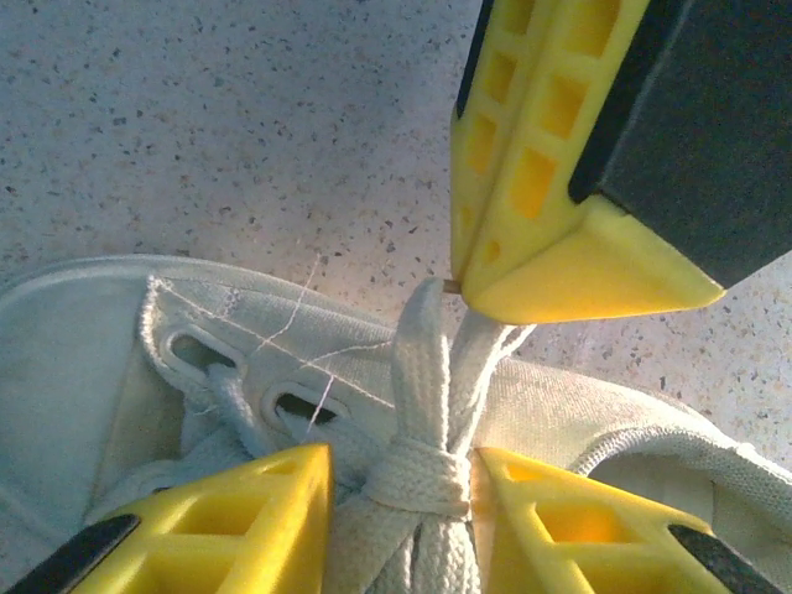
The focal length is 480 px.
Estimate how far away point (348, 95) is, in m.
0.200
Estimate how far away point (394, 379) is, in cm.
9.7
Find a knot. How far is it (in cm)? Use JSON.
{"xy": [416, 477], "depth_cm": 9.4}
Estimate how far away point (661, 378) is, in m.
0.206
